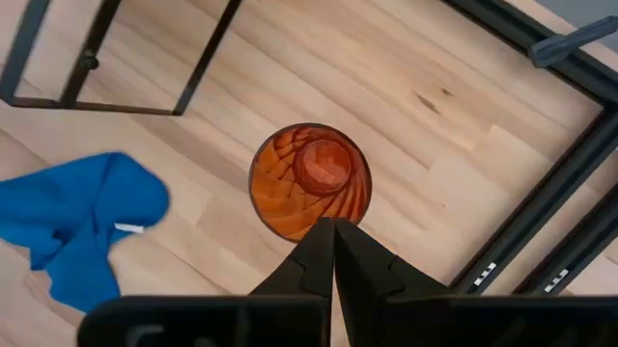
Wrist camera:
gripper lateral delta to the cloth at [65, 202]:
left by 300 mm
remaining stroke from the fingertips to the cloth:
238 mm
